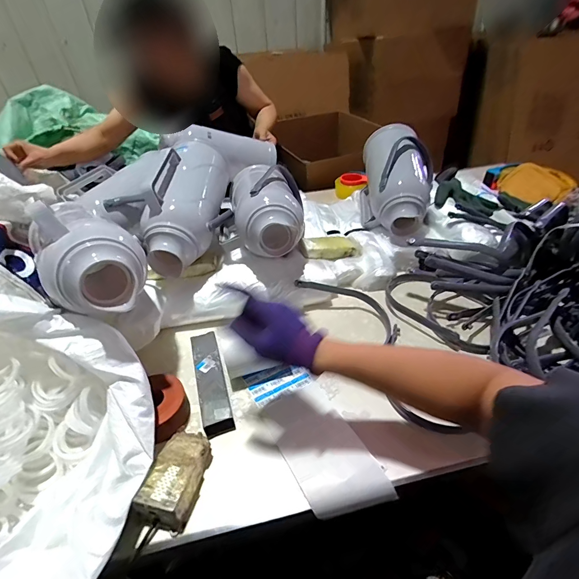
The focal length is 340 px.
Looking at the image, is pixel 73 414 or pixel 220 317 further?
pixel 220 317

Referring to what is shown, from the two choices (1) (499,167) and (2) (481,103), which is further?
(2) (481,103)

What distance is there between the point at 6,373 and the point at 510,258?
1023mm

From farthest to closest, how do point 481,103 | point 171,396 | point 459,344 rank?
point 481,103 > point 459,344 > point 171,396

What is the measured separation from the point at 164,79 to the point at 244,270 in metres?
0.787

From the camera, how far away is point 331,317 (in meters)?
0.726

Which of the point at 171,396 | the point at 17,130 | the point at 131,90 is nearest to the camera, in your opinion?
the point at 171,396

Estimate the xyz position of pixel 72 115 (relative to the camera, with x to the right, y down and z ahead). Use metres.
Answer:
(-1.075, -0.862, 1.691)

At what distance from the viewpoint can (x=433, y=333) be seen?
0.666 metres

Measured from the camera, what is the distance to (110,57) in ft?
3.460

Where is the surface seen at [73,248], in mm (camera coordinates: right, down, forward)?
(-304, -58, 481)

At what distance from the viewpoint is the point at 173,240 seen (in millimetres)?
649

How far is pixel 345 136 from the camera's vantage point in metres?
1.701

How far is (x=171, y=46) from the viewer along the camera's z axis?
1.031 meters

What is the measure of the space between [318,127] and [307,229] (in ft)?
3.864

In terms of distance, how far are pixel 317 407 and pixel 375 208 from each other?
547mm

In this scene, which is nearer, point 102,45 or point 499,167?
point 102,45

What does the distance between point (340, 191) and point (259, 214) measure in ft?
1.913

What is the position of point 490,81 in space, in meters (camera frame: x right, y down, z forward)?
(1.164, -1.205, 1.967)

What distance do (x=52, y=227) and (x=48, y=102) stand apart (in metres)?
1.620

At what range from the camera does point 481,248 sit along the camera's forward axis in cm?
65.1

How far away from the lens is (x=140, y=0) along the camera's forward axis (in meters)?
0.950

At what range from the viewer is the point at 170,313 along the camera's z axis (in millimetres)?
709
